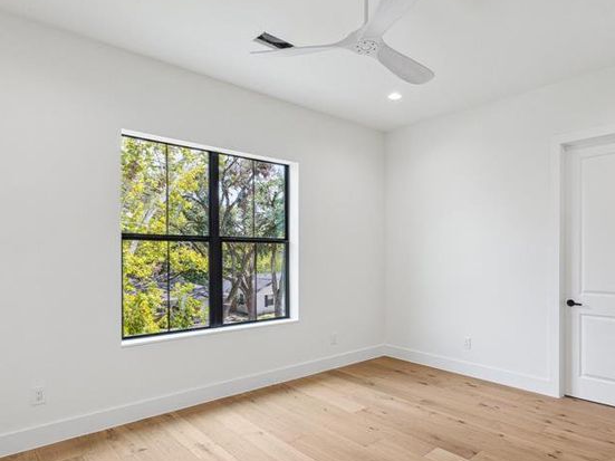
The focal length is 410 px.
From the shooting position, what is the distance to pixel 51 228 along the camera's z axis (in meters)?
2.93

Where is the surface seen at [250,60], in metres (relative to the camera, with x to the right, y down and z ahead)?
(-0.42, -1.30, 3.41)

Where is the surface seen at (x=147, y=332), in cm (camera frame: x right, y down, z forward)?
(-128, 84, 343)

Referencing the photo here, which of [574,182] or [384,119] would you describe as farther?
[384,119]

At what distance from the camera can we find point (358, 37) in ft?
7.68

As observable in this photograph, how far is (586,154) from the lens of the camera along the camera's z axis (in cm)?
346

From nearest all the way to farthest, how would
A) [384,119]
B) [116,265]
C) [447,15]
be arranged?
[447,15] → [116,265] → [384,119]

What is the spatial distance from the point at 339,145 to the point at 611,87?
254 centimetres

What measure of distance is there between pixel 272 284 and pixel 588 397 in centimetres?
306

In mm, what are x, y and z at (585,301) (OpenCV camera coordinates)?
(2425, 626, 3366)

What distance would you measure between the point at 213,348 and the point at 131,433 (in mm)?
898

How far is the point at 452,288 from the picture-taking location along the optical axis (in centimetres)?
433

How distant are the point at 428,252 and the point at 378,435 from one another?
2.37m

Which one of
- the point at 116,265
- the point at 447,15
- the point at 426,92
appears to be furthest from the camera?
the point at 426,92

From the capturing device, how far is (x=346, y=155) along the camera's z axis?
4768 mm

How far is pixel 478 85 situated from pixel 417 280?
2134 mm

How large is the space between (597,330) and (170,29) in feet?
13.2

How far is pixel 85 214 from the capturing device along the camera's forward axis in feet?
10.1

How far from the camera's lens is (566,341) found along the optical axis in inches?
136

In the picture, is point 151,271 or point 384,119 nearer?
point 151,271

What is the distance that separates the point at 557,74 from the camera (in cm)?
344

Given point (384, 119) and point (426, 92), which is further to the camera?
point (384, 119)

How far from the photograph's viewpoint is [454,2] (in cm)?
254
